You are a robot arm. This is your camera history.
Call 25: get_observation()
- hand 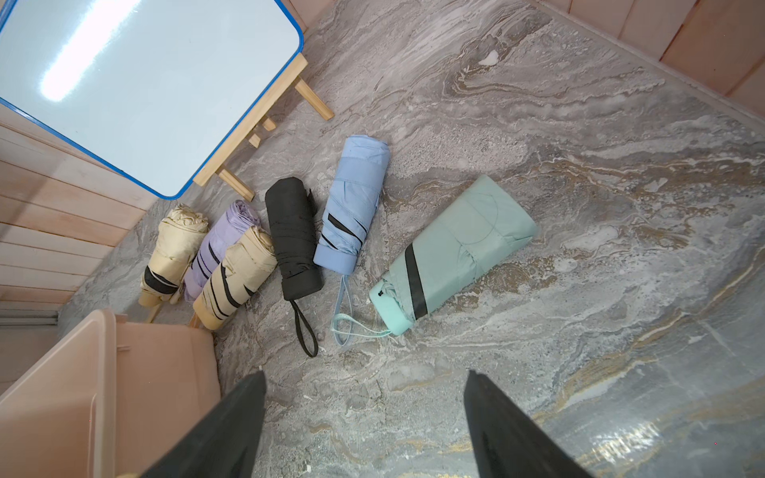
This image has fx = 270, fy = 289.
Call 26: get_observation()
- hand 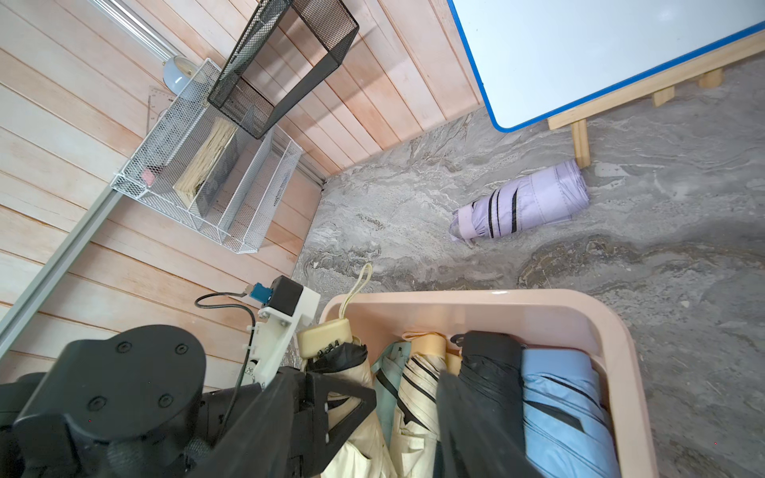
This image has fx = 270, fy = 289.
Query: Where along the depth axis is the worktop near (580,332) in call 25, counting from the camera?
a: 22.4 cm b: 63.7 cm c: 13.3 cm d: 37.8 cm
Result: a
